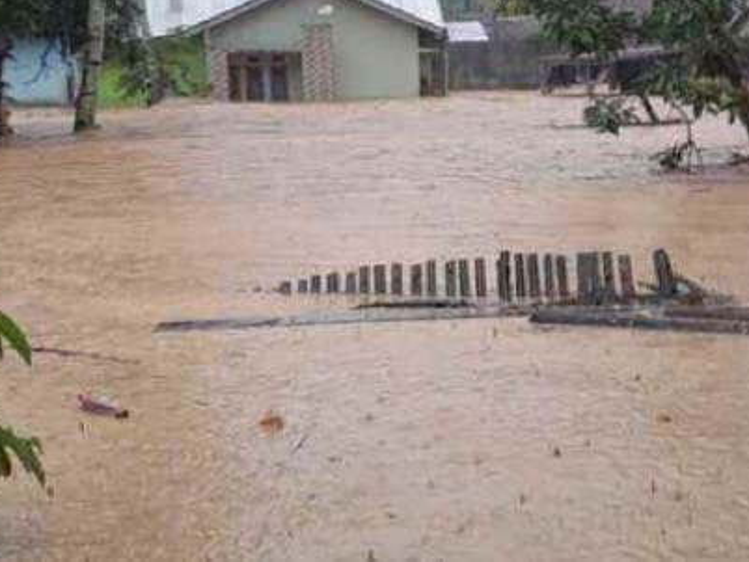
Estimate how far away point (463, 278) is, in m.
8.043
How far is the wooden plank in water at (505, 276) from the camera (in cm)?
799.6
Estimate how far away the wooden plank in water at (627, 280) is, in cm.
778.5
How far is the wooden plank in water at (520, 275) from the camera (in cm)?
804.7
